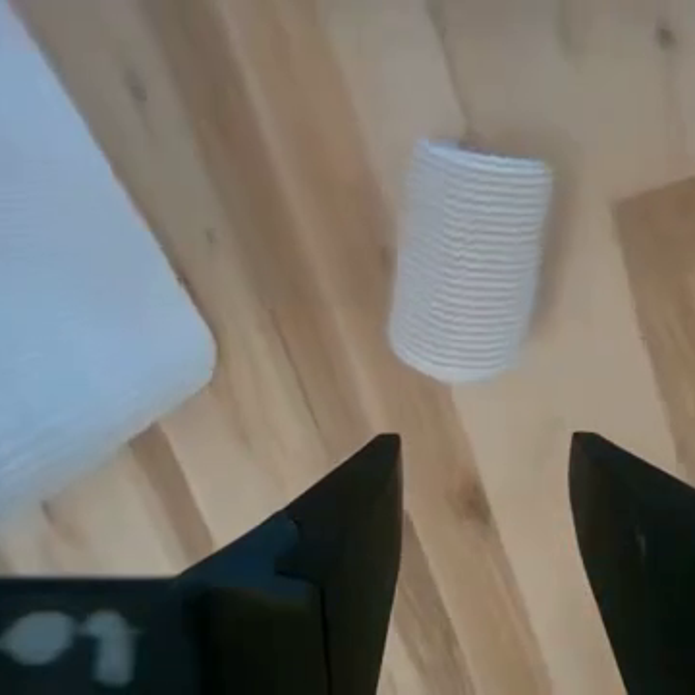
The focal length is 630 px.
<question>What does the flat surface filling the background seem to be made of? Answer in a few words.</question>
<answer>Light brown wood, or a wood-look laminate</answer>
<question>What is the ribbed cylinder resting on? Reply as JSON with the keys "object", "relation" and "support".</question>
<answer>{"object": "ribbed cylinder", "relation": "on", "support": "wood-look surface"}</answer>
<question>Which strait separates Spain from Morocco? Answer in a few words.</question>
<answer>The Strait of Gibraltar</answer>
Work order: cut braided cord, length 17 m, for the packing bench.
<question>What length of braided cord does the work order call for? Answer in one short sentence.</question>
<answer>The work order calls for 17 m of braided cord.</answer>
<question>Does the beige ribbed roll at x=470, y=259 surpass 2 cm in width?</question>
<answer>Yes</answer>
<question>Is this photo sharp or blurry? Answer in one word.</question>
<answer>Blurry</answer>
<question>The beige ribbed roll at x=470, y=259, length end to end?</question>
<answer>~8.2 cm</answer>
